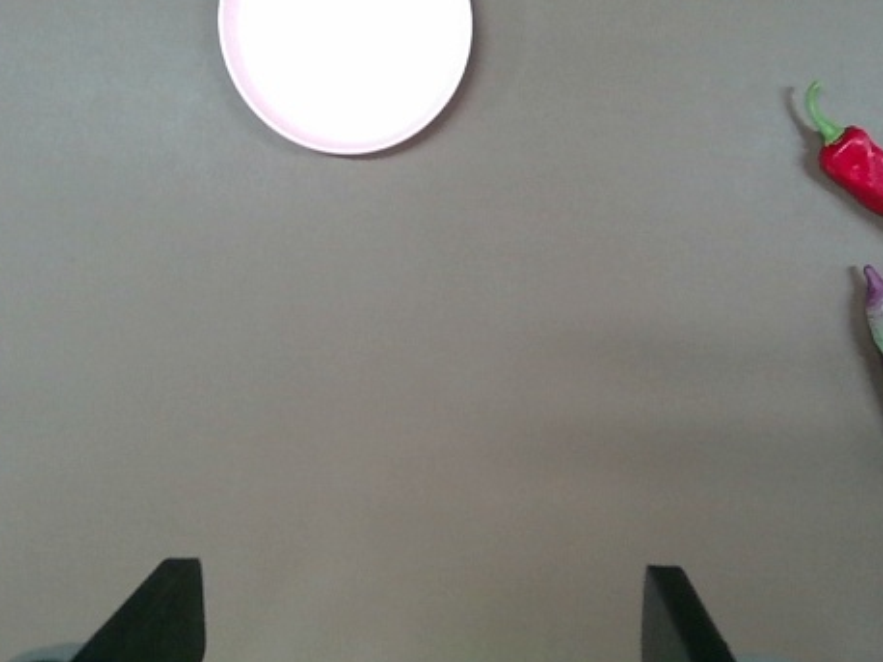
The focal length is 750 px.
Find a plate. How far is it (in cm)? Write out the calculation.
Pixel: (346, 14)
Edges: (218, 21), (471, 21)
Apparent size = 471 - 218 = 253 px
Physical size ≈ 19.8 cm
Depth = focal length * physical size / apparent size = 750 * 19.8 / 253 = 58.7 cm
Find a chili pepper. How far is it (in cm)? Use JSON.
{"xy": [856, 163], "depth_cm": 61.0}
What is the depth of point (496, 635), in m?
0.704
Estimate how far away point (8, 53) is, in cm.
60.5
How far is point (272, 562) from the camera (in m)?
0.686
